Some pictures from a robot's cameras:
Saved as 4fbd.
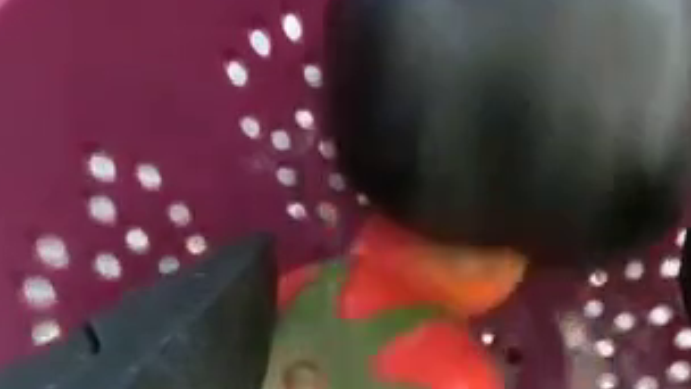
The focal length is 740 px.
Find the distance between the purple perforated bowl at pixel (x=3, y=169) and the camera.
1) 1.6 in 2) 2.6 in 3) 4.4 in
3
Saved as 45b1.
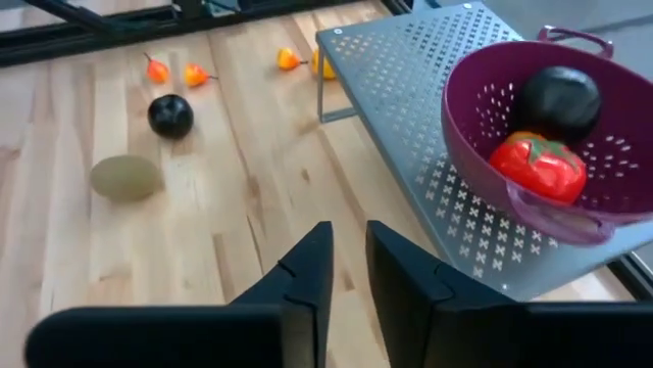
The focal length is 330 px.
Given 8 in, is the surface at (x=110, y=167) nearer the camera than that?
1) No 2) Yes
1
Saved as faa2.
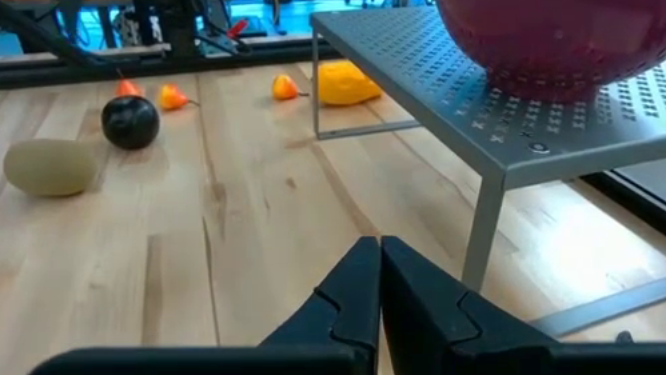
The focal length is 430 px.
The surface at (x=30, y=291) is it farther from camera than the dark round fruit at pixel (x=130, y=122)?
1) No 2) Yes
1
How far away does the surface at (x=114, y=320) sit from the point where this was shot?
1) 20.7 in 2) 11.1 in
2
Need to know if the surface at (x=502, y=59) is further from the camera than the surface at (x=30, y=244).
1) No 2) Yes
1
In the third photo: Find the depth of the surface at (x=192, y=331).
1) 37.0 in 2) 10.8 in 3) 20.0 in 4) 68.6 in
2
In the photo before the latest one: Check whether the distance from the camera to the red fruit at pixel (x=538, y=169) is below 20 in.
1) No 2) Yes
2
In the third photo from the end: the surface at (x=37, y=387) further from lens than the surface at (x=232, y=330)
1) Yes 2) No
2
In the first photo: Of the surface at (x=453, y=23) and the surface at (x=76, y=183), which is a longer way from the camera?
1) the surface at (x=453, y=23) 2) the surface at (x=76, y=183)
2
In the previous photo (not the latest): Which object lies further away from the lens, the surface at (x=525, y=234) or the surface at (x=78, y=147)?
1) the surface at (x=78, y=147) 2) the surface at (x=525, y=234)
1
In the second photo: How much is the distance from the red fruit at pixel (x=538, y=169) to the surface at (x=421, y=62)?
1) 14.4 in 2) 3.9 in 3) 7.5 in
3
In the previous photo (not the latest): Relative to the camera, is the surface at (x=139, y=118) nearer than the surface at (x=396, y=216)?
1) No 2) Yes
1
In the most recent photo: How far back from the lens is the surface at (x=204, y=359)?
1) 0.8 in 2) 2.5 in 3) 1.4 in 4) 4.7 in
3
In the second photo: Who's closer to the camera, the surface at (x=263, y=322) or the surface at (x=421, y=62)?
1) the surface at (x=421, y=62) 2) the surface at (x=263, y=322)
2
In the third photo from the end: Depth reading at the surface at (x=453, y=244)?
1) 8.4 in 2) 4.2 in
2
